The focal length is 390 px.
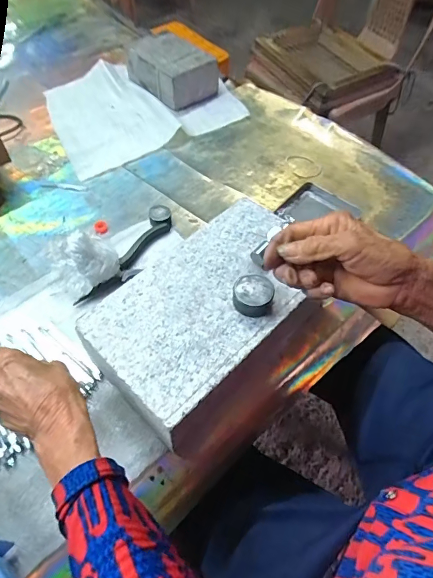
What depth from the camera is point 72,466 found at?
0.907ft

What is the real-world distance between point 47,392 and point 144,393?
0.077 m

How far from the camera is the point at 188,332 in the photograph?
363 mm

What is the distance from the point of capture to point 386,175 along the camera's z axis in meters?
0.603

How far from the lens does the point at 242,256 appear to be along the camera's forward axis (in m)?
0.415

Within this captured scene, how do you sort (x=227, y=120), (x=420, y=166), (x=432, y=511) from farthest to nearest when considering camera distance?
1. (x=420, y=166)
2. (x=227, y=120)
3. (x=432, y=511)

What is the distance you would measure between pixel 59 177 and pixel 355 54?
41.48 inches

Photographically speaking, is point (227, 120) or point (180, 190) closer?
point (180, 190)

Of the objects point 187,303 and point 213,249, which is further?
point 213,249

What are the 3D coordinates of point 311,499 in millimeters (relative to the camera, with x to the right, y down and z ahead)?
(104, 229, 422)

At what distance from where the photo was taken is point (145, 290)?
390mm

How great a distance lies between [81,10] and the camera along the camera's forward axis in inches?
42.25

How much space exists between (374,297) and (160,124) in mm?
536

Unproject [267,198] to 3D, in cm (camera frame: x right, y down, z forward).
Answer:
(7.8, -13.7, 58.9)

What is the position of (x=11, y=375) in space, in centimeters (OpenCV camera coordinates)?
(-16.9, 7.1, 32.0)

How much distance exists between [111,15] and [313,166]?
796mm

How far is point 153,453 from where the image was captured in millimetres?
373

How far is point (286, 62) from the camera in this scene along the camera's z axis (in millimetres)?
1230

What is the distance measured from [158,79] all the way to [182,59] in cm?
6.0

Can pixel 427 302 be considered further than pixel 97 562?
Yes

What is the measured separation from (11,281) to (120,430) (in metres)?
0.251

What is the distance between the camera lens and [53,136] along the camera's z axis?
2.276 feet

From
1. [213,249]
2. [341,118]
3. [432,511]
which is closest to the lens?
[432,511]
